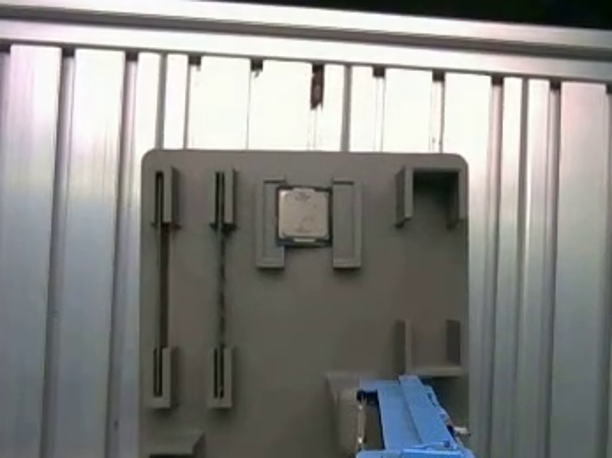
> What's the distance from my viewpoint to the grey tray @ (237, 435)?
~0.434 meters
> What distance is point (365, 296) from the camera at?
~0.443 meters
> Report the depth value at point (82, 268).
~0.456 meters
